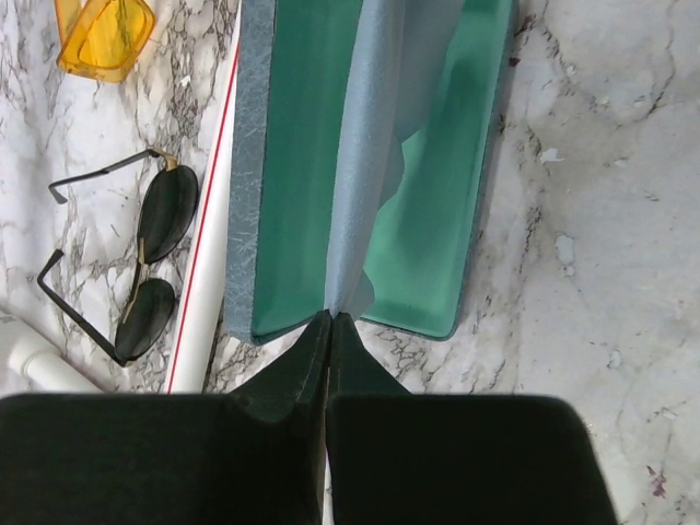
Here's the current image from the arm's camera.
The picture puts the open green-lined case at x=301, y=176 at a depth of 18.4 centimetres.
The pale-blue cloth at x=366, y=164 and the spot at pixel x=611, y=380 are 15.0 centimetres apart.
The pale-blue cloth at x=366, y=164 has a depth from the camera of 13.6 centimetres.
